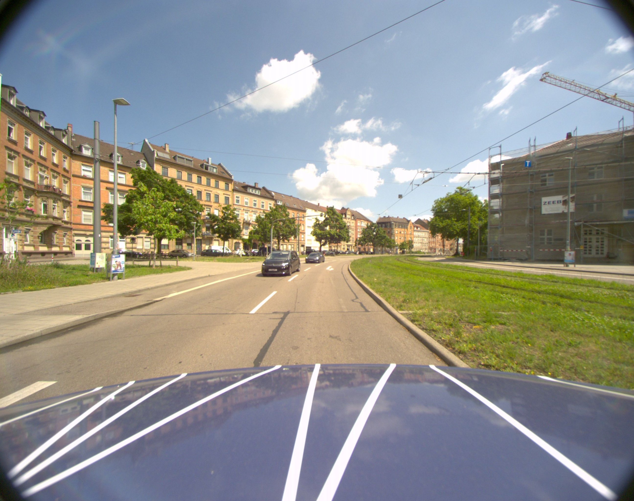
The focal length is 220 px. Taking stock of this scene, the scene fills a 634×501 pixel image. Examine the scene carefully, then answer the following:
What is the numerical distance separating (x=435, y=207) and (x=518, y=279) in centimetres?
4995

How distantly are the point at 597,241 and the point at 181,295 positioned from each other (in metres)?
38.8

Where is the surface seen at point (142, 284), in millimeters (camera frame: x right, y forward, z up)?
(-8349, 10569, -1501)

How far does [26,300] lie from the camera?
6.97 meters

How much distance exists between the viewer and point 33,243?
1041 inches

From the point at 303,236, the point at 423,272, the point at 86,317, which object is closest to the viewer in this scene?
the point at 86,317

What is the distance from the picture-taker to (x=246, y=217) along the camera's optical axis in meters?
57.6

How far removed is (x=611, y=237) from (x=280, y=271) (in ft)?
113

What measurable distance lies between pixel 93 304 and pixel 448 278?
50.3 feet

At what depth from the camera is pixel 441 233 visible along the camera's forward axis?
5517 centimetres

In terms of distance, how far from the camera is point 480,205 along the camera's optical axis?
166ft

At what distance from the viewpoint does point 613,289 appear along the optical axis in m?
8.69

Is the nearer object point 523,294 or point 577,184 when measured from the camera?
point 523,294

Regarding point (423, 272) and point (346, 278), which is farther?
point (423, 272)

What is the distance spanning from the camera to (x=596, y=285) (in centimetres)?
935

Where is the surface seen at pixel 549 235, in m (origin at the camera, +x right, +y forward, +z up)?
(27.23, 26.25, 2.08)

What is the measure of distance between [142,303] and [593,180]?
40.5 metres

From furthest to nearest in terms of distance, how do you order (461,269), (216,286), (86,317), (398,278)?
(461,269)
(398,278)
(216,286)
(86,317)

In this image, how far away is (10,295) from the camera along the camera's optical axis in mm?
7301

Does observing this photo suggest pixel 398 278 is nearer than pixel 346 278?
Yes

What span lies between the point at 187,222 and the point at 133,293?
23476 mm

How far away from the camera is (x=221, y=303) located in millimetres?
7285

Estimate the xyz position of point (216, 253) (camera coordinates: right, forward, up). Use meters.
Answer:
(-17.68, 38.63, -0.05)
